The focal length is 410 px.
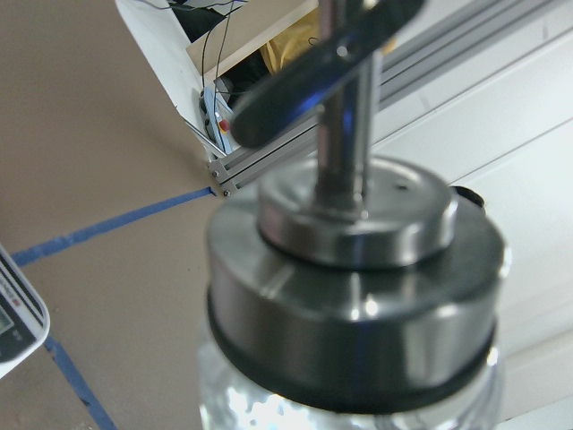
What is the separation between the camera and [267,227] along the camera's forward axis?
15.2cm

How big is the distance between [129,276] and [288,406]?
23.6cm

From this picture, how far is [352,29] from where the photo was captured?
0.402ft

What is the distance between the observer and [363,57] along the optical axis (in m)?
0.125

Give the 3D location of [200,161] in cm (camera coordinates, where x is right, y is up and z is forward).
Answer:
(-12.8, 7.6, 60.6)

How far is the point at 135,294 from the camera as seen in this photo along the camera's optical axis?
13.61 inches

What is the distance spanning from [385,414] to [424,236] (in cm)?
6.0

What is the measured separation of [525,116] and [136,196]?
2321 mm

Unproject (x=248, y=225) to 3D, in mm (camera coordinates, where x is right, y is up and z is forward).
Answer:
(-16, -5, 165)

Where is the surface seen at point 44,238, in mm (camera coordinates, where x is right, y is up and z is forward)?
(-172, -18, 293)

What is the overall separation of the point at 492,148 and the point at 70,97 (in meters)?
2.299

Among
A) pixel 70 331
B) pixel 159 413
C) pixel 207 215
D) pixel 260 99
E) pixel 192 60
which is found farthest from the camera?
pixel 192 60

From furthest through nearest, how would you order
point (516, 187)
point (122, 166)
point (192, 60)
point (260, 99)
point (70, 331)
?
point (516, 187) → point (192, 60) → point (122, 166) → point (70, 331) → point (260, 99)

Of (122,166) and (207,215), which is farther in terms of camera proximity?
(207,215)

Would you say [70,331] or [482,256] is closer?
[482,256]

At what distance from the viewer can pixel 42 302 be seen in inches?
9.49

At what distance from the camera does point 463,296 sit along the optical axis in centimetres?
13.9

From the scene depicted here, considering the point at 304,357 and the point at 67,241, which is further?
the point at 67,241

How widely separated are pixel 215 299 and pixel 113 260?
22.4cm

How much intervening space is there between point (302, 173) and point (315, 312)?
0.065m

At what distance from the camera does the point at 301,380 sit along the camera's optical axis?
0.432 ft

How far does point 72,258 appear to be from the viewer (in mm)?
306

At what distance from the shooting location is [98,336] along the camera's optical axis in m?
0.290
